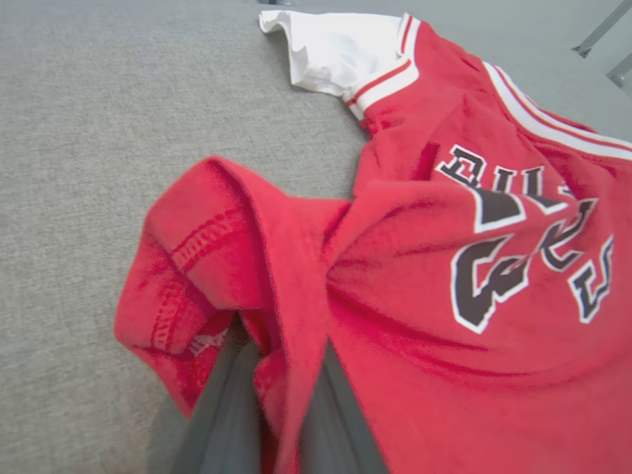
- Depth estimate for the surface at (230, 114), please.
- 17.6 cm
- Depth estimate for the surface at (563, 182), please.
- 22.6 cm
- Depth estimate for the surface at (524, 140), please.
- 24.4 cm
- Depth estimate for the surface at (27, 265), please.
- 10.7 cm
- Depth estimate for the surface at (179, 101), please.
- 17.0 cm
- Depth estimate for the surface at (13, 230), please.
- 11.1 cm
